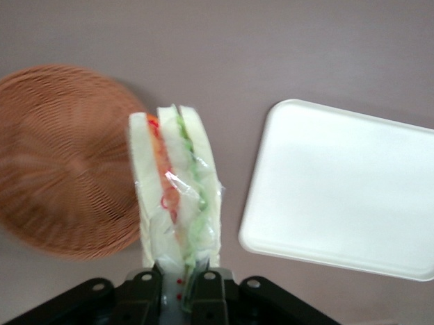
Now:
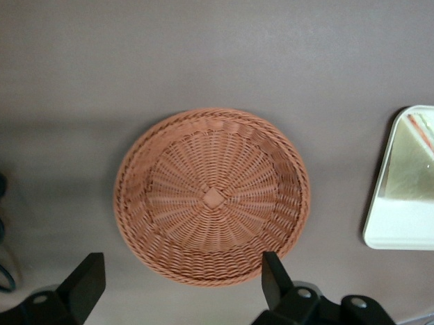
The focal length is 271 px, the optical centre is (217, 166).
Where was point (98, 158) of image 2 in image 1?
out of view
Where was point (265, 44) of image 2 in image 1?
[138, 16]
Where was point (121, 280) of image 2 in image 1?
out of view
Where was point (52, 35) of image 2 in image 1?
out of view
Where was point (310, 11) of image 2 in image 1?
out of view
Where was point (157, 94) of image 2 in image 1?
[29, 49]
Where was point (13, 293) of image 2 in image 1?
out of view
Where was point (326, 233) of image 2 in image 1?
hidden
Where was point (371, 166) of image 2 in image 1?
[249, 158]
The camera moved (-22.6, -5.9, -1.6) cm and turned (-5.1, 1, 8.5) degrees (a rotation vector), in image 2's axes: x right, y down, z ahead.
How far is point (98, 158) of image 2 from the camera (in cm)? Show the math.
Match in image 1: out of view, so can't triangulate
Depth: about 42.4 cm
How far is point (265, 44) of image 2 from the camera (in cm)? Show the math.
Match in image 1: (138, 16)
Lens distortion: small
With the camera's turn undone = (138, 16) rotated by (5.1, -1, -8.5) degrees = (104, -3)
Disparity in x = 104 - 265 = -161 px
Pixels from centre = 104 - 217 = -113 px
Depth = (focal length * move right - pixels from centre * move ahead) / disparity = (271 * (-22.6) - (-113) * (-1.6)) / (-161) = (-6124.6 - 180.8) / (-161) = -6305.4 / (-161) = 39.2 cm
